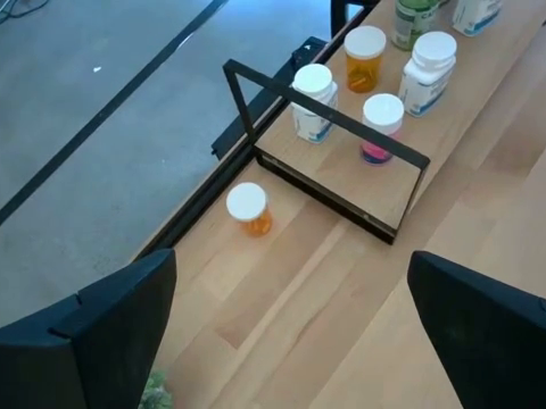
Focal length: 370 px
In the camera image, which one lacks the other on its right side: the pink bottle near 383,109 or the white cap near 247,194?

The pink bottle.

After mirroring the image top-to-bottom, is the white bottle near 429,67 on the left or right side?

Right.

Making a two-panel strip of the white bottle near 429,67 and the white cap near 247,194 arranged as they are in the photo, which panel goes on the right, the white cap near 247,194 or the white bottle near 429,67?

The white bottle.

